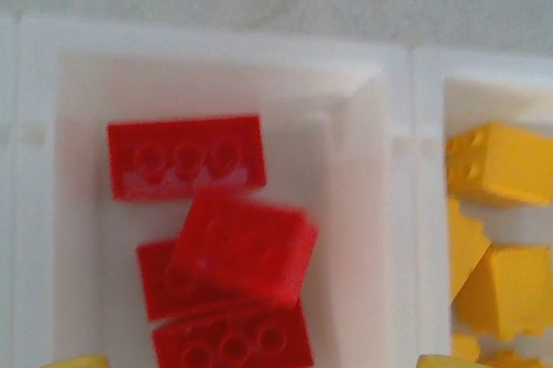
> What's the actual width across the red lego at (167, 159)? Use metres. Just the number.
0.032
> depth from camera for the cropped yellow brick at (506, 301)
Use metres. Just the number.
0.195
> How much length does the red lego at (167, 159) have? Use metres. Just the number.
0.063
